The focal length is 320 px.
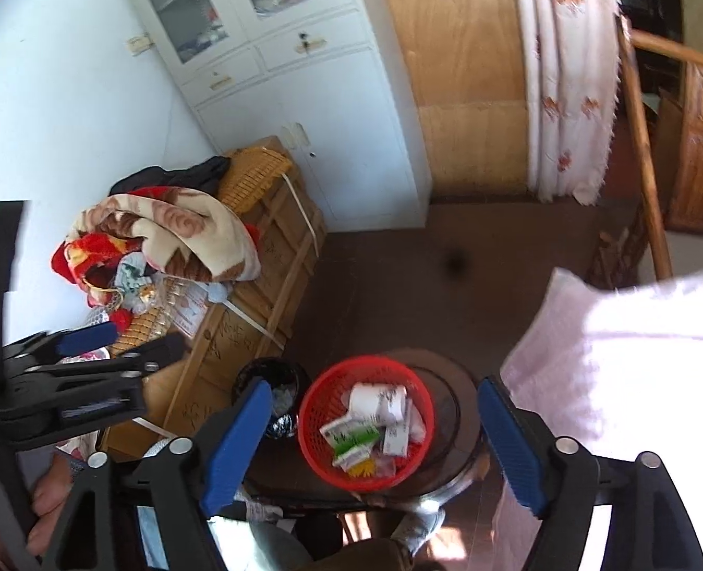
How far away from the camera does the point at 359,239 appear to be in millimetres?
1522

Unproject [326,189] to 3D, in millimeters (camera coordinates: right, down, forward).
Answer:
(-113, -425, 1379)

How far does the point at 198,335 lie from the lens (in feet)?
2.76

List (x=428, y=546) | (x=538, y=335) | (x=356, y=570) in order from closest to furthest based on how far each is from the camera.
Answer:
(x=538, y=335) < (x=356, y=570) < (x=428, y=546)

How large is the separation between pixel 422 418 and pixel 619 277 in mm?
519

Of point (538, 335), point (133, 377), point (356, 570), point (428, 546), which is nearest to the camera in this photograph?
point (133, 377)

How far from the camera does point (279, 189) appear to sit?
1.17 metres

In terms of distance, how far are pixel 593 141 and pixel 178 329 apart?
1.89 metres

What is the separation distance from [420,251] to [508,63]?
37.55 inches

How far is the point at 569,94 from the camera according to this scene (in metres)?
1.01

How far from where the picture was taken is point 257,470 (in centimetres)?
98.2

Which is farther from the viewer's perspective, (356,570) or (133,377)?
(356,570)

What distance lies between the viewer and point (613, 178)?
4.426ft

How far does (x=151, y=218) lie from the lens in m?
0.67

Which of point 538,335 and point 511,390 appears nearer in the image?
point 538,335

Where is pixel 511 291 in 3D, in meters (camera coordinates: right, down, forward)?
(0.610, 0.018, 1.123)

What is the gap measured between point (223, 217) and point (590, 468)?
2.739 ft

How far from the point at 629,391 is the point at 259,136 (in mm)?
1383

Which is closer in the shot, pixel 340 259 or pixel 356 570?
pixel 356 570

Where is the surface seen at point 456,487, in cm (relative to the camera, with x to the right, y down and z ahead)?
(19.6, 39.0, 50.9)

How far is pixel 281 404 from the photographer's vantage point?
991 mm

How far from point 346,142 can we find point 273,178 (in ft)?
1.06

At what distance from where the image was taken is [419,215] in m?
1.40
